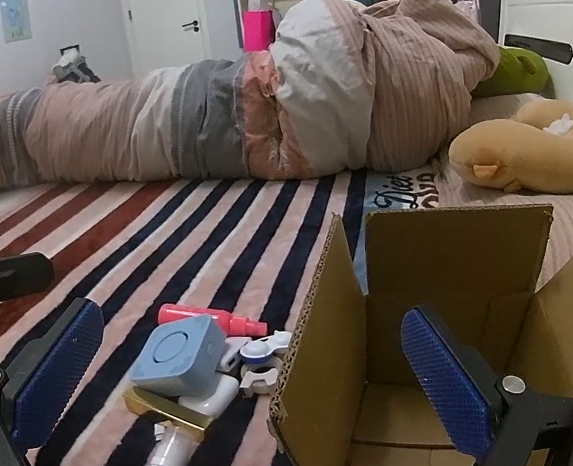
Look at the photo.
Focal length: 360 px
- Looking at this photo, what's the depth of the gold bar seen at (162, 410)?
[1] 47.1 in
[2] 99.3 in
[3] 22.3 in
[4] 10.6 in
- 4
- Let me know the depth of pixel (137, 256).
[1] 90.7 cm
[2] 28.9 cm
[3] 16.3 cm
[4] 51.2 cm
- 4
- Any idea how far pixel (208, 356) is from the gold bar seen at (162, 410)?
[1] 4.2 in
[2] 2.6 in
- 2
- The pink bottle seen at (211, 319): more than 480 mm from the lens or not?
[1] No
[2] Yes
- 1
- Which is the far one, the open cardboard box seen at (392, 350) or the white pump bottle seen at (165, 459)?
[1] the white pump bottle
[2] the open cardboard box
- 2
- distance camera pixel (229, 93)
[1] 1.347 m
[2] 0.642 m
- 2
